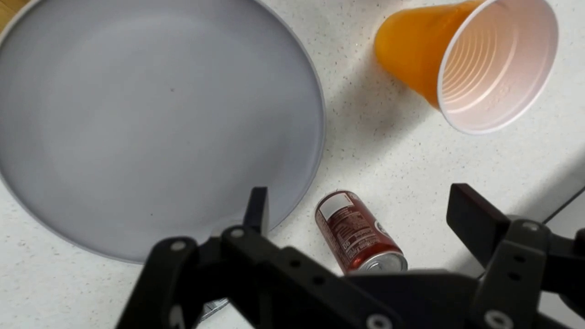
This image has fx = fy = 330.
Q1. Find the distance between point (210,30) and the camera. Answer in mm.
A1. Approximately 261mm.

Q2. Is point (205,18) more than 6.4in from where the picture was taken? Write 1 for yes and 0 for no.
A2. 1

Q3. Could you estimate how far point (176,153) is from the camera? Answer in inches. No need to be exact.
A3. 12in, roughly.

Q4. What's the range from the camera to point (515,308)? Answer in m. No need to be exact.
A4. That's 0.07m.

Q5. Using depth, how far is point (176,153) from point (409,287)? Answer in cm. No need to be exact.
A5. 26cm

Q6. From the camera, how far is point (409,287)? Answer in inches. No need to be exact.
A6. That's 3in.

